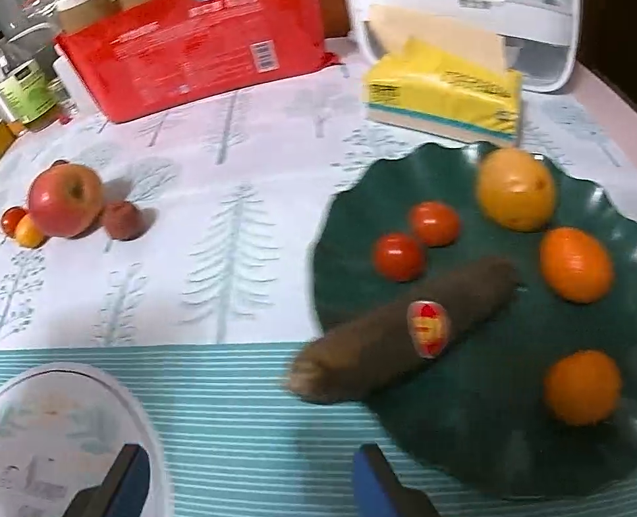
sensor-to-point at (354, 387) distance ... 15.0 cm.
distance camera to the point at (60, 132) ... 50.0 cm.
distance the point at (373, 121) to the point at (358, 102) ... 4.3 cm.
